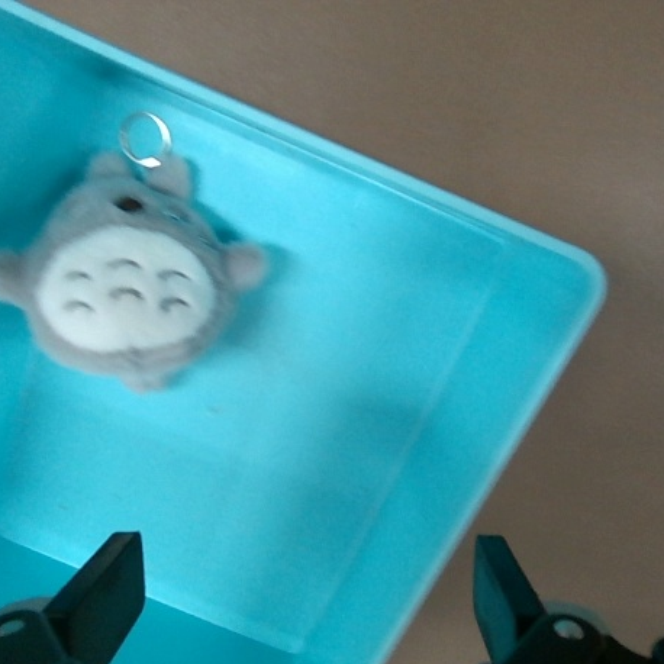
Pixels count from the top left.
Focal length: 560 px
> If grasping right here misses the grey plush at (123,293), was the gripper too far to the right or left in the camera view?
Right
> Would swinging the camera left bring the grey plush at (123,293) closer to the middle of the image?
Yes
